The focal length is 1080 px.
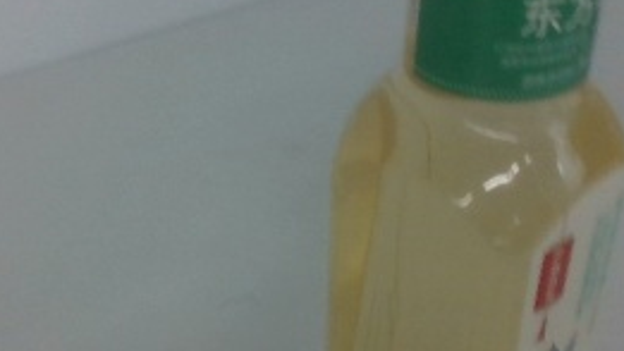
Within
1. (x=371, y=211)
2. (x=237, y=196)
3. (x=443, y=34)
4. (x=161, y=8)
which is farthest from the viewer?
(x=161, y=8)

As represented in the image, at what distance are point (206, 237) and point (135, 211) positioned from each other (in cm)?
3.8

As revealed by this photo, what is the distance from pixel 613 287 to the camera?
425 millimetres

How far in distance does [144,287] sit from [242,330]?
4.8cm

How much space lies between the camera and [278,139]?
1.722 ft

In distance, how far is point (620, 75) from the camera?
58.1cm

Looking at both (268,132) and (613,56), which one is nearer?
(268,132)

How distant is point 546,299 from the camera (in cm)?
24.6

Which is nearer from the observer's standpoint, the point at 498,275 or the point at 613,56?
the point at 498,275

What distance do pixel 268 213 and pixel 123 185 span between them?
7.1cm

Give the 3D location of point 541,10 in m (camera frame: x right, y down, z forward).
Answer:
(0.044, -0.032, 0.214)

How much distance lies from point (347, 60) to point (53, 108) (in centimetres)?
16.0

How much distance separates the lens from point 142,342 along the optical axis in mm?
396

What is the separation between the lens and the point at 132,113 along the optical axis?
54.5cm

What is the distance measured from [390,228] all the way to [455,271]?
0.060ft

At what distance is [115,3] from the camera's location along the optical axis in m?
0.574

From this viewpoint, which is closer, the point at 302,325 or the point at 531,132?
the point at 531,132

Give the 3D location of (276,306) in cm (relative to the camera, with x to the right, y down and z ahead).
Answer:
(-1.4, 5.1, 41.5)

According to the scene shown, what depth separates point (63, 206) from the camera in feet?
1.555

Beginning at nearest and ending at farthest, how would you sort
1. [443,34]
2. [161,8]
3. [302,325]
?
[443,34], [302,325], [161,8]

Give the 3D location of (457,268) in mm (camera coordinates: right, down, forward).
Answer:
(33, 21, 245)

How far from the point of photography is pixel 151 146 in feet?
1.699

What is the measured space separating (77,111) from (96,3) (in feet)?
0.198
